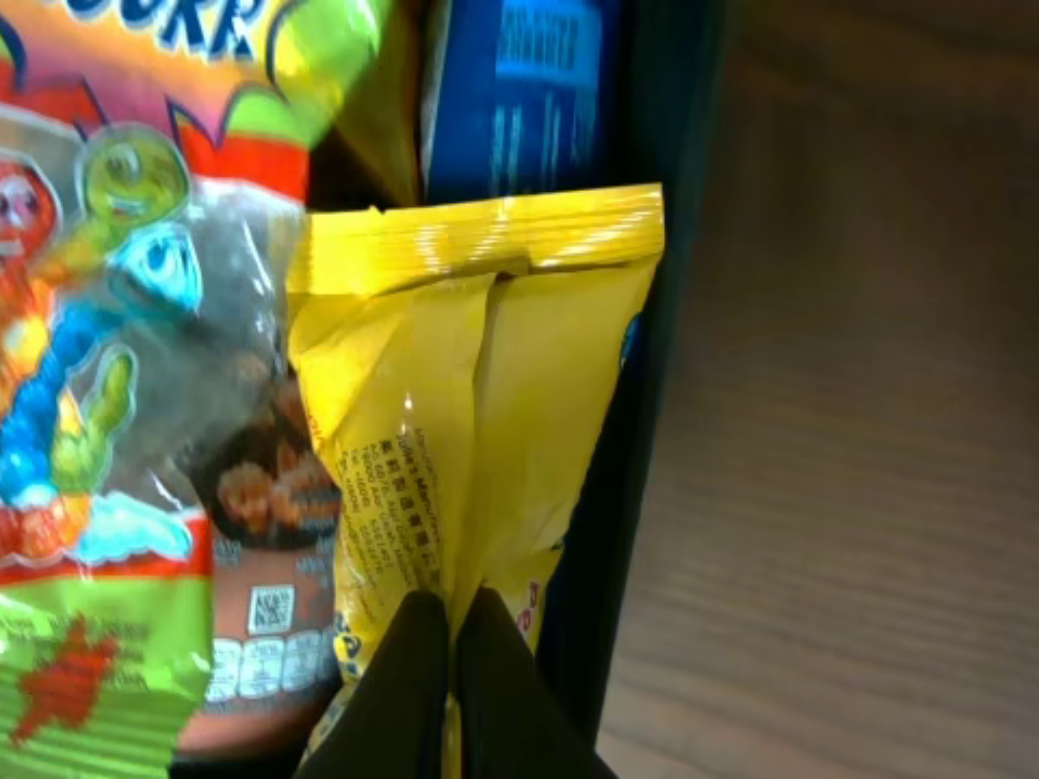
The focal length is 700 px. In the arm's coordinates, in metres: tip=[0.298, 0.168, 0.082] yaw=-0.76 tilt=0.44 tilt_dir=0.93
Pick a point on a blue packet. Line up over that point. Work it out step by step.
Blue packet: at (514, 122)
Going straight down, the gripper lands at: (463, 520)
Gap right in the picture: about 0.011 m
Gap up in the picture: about 0.087 m
Picture right, in the arm's axes = (cos(yaw), sin(yaw)) = (cos(-0.76), sin(-0.76)) = (0.725, -0.689)
Picture up, in the arm's axes = (-sin(yaw), cos(yaw)) = (0.689, 0.725)
Move = gap right * picture right + gap up * picture up = 0.011 * (0.725, -0.689) + 0.087 * (0.689, 0.725) = (0.068, 0.055) m
Target = tip + move = (0.298, 0.168) + (0.068, 0.055) = (0.366, 0.223) m
Length of the move = sqrt(0.068^2 + 0.055^2) = 0.087 m
Lined up already (within 0.02 m)? 0.087 >= 0.02, so no
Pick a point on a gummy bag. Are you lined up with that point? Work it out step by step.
Gummy bag: at (31, 159)
Going straight down, the gripper lands at: (463, 520)
Gap right in the picture: about -0.063 m
Gap up in the picture: about 0.069 m
Picture right, in the arm's axes = (cos(yaw), sin(yaw)) = (cos(-0.76), sin(-0.76)) = (0.725, -0.689)
Picture up, in the arm's axes = (-sin(yaw), cos(yaw)) = (0.689, 0.725)
Move = gap right * picture right + gap up * picture up = -0.063 * (0.725, -0.689) + 0.069 * (0.689, 0.725) = (0.002, 0.093) m
Target = tip + move = (0.298, 0.168) + (0.002, 0.093) = (0.300, 0.261) m
Length of the move = sqrt(0.002^2 + 0.093^2) = 0.093 m
Lined up (within 0.02 m)? 0.093 >= 0.02, so no
